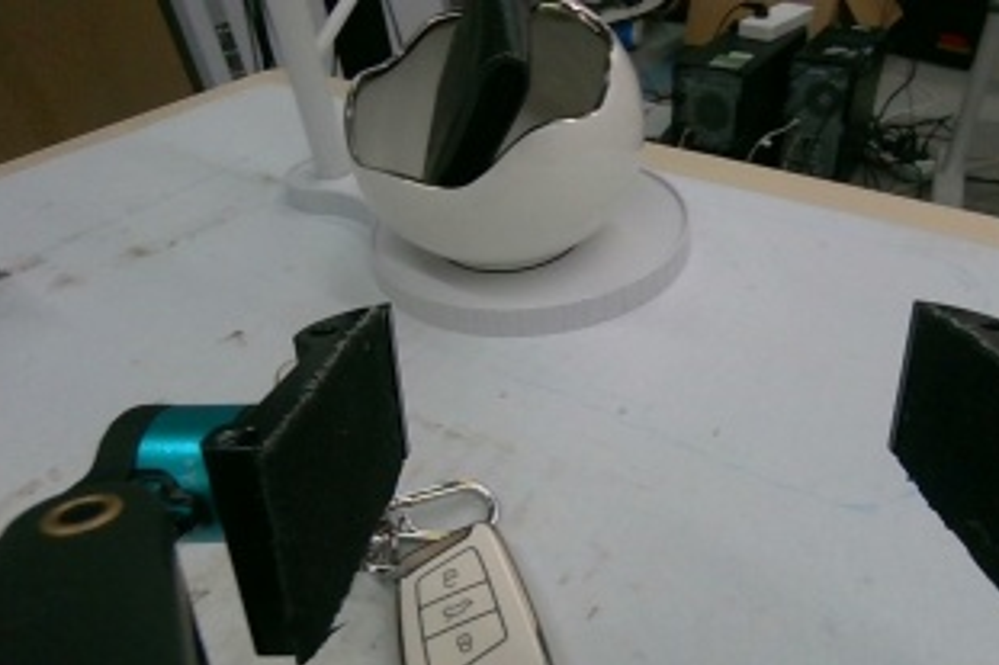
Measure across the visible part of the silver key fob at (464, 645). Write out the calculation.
True size ≈ 3.7 cm
Opposite edges: (404, 661), (538, 627)
Size in the image = √((538 − 404)² + (661 − 627)²) = 138 px
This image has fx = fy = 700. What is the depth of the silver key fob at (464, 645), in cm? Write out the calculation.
Depth = focal length × true size ÷ size in the image = 700 × 3.7 ÷ 138 = 18.8 cm
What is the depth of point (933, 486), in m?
0.10
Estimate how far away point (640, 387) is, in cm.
28.5
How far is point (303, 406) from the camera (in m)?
0.08
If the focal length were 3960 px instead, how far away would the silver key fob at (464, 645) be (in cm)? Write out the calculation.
Depth = focal length × true size ÷ size in the image = 3960 × 3.7 ÷ 138 = 106.2 cm
